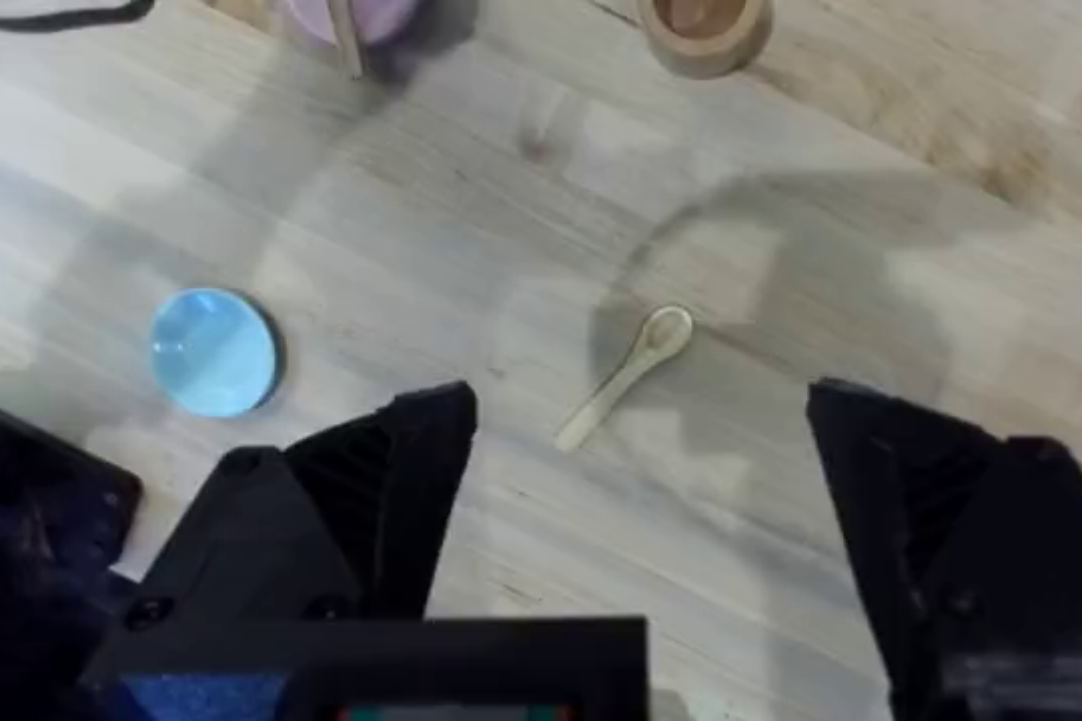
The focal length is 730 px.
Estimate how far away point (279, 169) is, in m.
0.424
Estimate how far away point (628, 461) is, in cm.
43.8
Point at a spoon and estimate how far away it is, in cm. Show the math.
Position in the image: (628, 375)
Edges: (555, 435), (688, 310)
Size in the image = √((688 - 555)² + (435 - 310)²) = 183 px
Physical size ≈ 10.9 cm
Distance = focal length · physical size / size in the image = 730 · 10.9 / 183 = 43.5 cm
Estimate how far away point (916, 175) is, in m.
0.394
